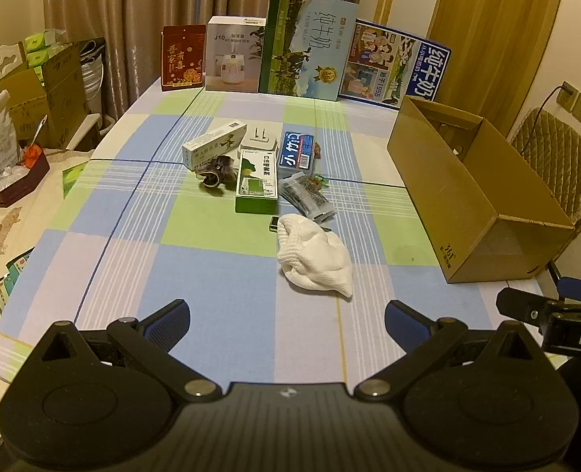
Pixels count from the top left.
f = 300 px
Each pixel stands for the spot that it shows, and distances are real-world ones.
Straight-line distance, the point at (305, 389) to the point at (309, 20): 69.6 centimeters.
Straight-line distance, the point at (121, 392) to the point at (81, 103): 152.6 centimeters.
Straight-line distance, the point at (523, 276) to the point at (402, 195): 26.0 centimeters.
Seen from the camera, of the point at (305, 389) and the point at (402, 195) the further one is the point at (402, 195).
